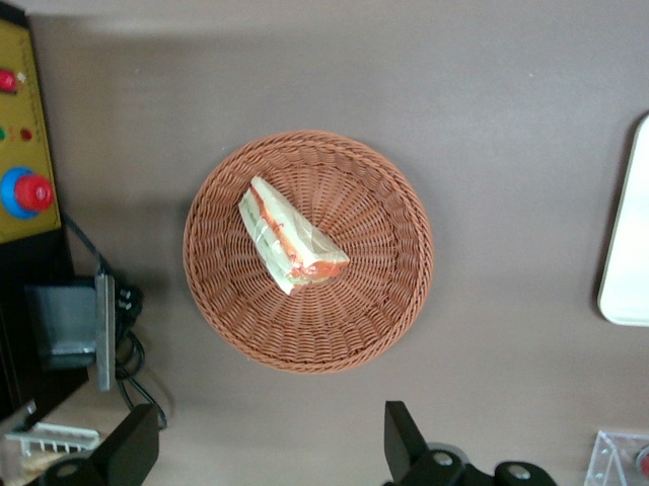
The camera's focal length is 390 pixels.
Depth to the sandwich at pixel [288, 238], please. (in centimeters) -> 42.5
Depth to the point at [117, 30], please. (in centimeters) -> 46.4
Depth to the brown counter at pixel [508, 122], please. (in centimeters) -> 45.7
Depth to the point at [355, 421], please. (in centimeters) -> 56.2
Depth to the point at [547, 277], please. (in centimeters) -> 49.7
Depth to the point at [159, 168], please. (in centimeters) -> 49.7
